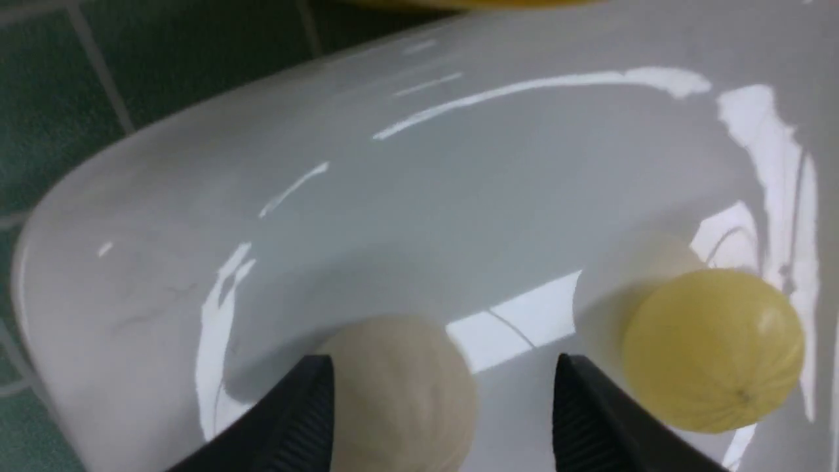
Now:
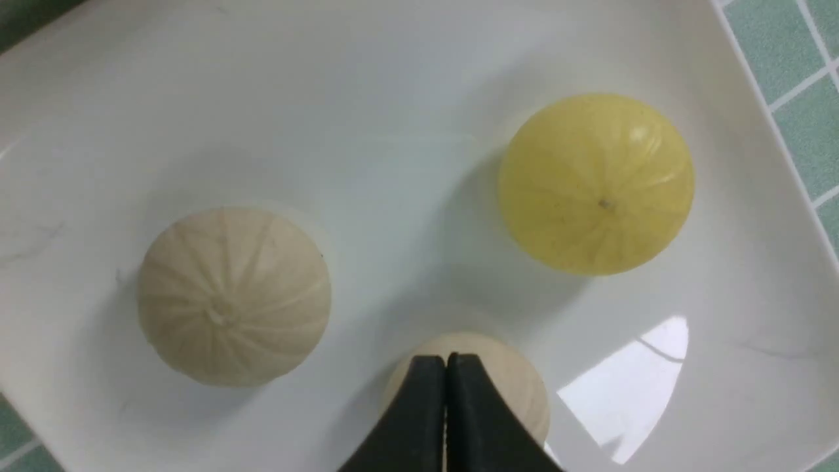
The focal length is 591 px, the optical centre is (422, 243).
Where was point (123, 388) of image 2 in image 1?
hidden
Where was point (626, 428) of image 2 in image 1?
out of view
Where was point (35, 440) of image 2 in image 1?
out of view
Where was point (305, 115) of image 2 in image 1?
[504, 199]
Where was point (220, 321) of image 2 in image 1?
[417, 452]
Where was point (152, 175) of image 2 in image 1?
[323, 230]
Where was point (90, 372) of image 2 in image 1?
[180, 429]
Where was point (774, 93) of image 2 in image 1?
out of view
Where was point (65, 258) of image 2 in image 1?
[192, 304]
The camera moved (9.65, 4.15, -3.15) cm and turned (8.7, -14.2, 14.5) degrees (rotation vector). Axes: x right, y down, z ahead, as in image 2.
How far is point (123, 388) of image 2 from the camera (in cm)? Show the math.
In image 1: hidden, so can't triangulate
Depth ≈ 18.8 cm
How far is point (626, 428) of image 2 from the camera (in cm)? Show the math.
In image 1: out of view, so can't triangulate
Depth ≈ 21.0 cm
